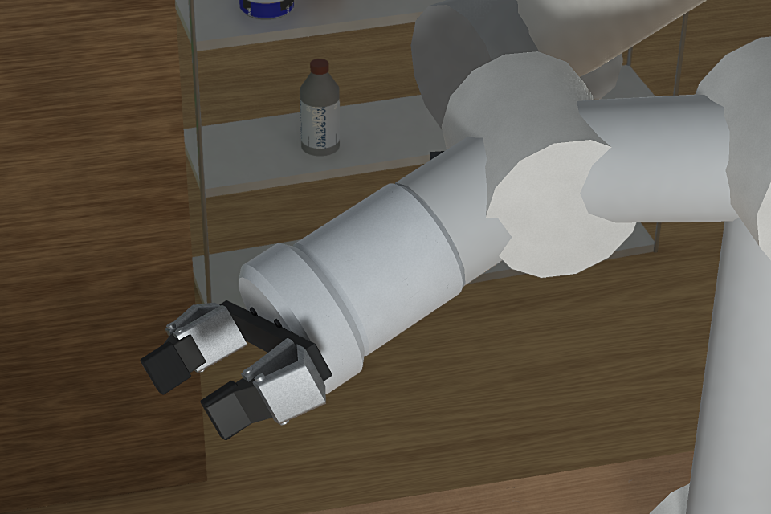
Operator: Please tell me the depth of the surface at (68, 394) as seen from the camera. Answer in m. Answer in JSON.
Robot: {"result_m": 2.44}
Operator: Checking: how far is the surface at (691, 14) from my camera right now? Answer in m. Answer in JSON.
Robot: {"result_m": 3.85}
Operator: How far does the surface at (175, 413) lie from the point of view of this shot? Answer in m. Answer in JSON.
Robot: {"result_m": 2.51}
